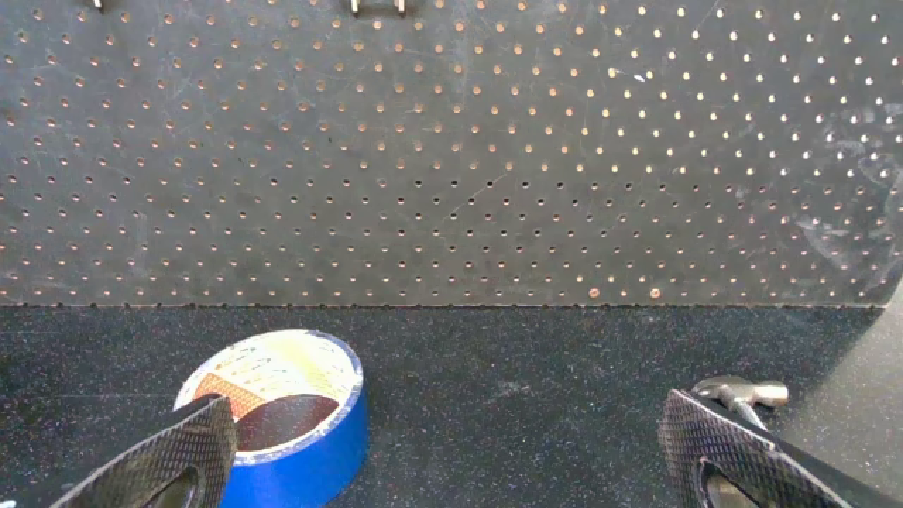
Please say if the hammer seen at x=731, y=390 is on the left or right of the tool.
Right for the hammer seen at x=731, y=390.
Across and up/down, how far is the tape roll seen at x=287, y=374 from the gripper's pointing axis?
It's 10.2 cm left and 12.3 cm down.
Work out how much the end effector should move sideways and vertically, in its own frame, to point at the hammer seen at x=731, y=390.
It's 17.3 cm right and 13.4 cm down in the gripper's frame.
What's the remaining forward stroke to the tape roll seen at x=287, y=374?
Looks like 14.0 cm.
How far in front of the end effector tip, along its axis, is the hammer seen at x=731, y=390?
The hammer seen at x=731, y=390 is 14.3 cm ahead.
